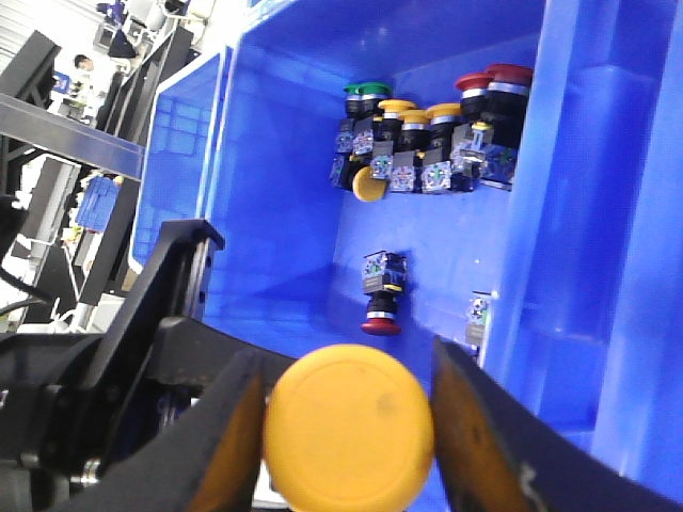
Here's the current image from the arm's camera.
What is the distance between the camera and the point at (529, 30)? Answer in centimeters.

Close to 36 centimeters.

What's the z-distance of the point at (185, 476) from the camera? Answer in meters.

Roughly 0.07 meters from the viewpoint.

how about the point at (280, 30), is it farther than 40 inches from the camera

No.

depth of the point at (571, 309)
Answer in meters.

Maybe 0.19 meters.

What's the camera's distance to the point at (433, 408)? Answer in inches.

4 inches.

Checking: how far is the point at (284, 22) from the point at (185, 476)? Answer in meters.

I'd say 0.44 meters.

